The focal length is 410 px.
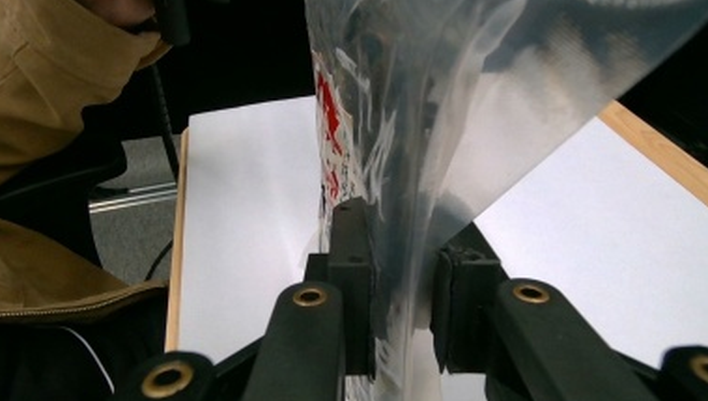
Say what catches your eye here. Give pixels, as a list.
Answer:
- bag (460, 90)

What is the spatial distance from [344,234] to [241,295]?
0.276 metres

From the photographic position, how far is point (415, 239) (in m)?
0.086

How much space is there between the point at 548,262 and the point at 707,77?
138.2 cm

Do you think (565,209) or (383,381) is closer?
(383,381)

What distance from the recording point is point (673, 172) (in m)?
0.445

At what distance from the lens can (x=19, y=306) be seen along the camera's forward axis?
0.364 metres

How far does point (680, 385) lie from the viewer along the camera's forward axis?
0.178 feet

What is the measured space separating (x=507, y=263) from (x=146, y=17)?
0.363 metres

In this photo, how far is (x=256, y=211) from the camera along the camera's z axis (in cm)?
41.2

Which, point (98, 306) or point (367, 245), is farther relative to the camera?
point (98, 306)

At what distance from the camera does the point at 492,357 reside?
0.078 m

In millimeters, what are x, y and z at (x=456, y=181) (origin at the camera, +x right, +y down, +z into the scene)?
(22, -4, 85)

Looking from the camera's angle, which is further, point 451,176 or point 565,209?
point 565,209

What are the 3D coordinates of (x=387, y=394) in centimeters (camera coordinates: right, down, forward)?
(0.9, 4.9, 10.3)

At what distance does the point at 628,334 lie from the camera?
1.002 ft

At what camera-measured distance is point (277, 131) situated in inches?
19.99
